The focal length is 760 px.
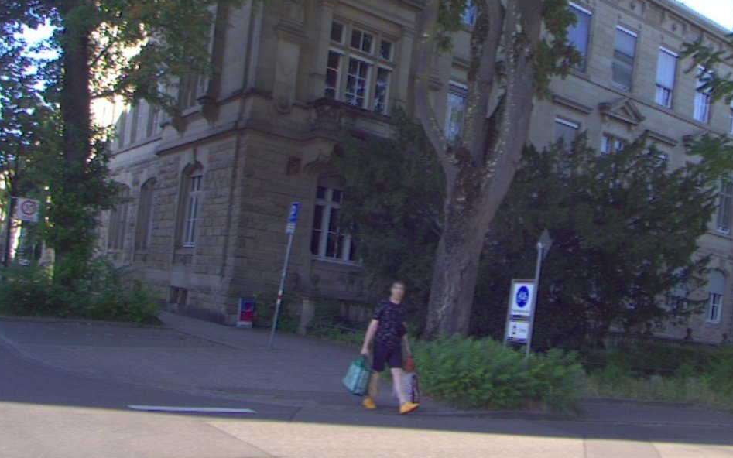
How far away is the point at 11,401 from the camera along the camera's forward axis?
8.21 metres

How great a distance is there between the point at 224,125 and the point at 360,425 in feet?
57.7

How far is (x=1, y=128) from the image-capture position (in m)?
29.8

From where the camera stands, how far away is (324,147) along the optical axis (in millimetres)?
24174

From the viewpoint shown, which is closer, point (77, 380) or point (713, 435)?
point (77, 380)

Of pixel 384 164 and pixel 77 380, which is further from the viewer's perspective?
pixel 384 164

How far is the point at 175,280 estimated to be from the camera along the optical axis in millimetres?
28075

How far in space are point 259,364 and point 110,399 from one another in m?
5.57

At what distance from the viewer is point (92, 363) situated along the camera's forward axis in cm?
1279

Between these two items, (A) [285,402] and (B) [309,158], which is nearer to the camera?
(A) [285,402]

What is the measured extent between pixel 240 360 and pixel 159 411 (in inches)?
246

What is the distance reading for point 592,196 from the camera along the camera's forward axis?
18336 millimetres

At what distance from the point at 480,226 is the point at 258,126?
11467 millimetres

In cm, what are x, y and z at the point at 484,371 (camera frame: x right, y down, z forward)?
(198, 230, 1254)

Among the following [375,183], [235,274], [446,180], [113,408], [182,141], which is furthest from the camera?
[182,141]

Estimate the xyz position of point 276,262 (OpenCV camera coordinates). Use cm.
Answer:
(-281, 105, 2456)

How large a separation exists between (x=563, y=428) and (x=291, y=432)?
5.17m

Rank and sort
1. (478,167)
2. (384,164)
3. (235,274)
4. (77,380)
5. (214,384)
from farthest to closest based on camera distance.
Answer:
(235,274), (384,164), (478,167), (214,384), (77,380)

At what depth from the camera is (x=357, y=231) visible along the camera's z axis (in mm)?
22910

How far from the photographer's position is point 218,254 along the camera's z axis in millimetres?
24769

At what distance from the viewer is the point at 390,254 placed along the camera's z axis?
19.8 meters

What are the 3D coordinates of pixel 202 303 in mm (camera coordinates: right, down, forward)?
(-5327, 2373, 25421)

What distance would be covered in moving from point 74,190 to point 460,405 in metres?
13.1
